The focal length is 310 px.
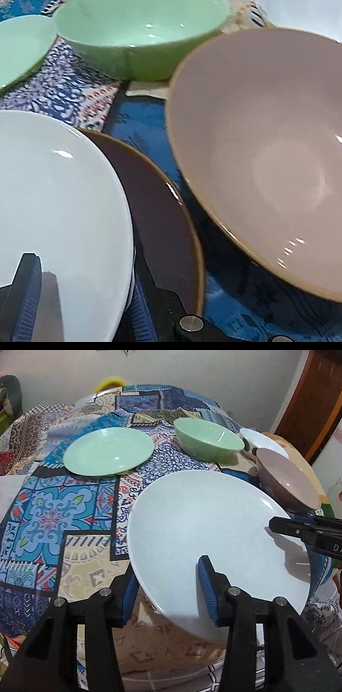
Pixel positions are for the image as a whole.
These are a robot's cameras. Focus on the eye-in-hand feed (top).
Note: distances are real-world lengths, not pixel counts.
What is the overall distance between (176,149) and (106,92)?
0.376 feet

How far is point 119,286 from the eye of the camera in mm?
106

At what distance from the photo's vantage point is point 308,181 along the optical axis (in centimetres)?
16.7

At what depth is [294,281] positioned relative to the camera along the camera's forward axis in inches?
3.44

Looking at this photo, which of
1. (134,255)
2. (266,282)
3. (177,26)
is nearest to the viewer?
(134,255)

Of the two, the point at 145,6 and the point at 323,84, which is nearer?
the point at 323,84

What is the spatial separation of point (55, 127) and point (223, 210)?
9.1 centimetres

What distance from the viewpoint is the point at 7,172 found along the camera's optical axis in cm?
14.6

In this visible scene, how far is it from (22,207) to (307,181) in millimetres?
155

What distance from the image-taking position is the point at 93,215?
0.127 metres

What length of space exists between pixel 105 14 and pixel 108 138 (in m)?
0.172

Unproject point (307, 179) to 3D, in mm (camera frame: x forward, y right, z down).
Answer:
(167, 80, 4)

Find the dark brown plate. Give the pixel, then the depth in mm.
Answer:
(163, 228), 131 mm

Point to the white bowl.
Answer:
(334, 21)

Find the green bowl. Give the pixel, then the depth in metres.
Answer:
[138, 27], 0.282 metres

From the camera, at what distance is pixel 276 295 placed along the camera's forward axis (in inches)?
5.07

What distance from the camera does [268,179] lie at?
168 millimetres

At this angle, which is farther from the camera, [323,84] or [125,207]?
[323,84]

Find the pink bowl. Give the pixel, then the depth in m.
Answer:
[309, 167], 0.172 m

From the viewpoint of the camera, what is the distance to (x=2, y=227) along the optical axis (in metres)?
0.133

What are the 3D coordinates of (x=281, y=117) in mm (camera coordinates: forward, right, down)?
(182, 70, -32)
